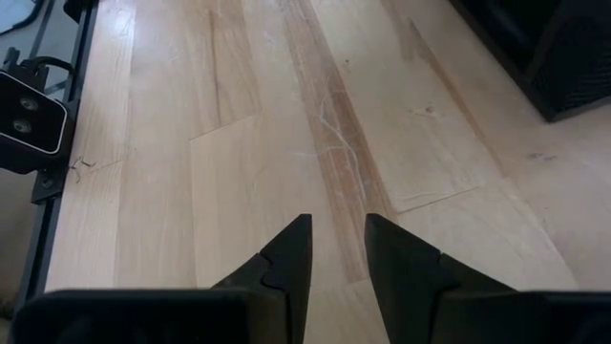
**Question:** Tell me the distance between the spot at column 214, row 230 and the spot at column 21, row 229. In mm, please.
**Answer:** 144 mm.

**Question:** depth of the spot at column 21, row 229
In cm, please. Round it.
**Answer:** 19 cm.

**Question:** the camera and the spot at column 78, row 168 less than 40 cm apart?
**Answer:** Yes.

